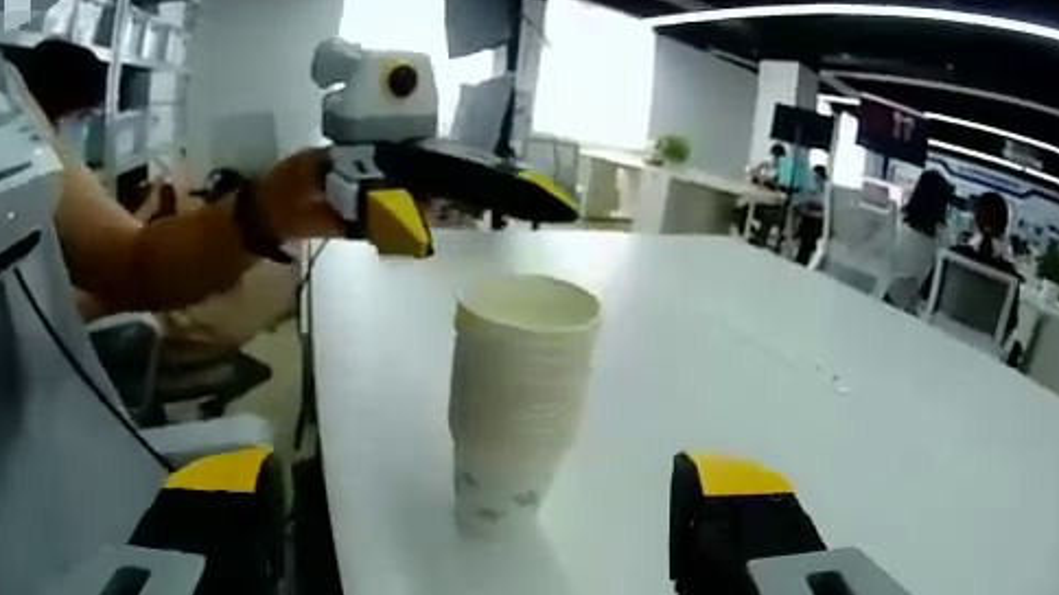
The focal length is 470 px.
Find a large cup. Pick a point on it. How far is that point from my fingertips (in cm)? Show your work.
Where the fingertips would meet: at (509, 436), depth ≈ 12.8 cm
Large cup: at (528, 377), depth ≈ 19.6 cm
Ahead = object depth - fingertip depth = 19.6 - 12.8 = 6.8 cm
Right of the fingertips ≈ 1.4 cm
Down from the fingertips ≈ 0.2 cm
Straight-line distance = √(ahead² + right² + down²) = √(6.8² + 1.4² + 0.2²) = 6.9 cm
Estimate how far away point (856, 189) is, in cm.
159.1
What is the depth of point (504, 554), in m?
0.234
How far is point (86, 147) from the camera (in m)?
1.543
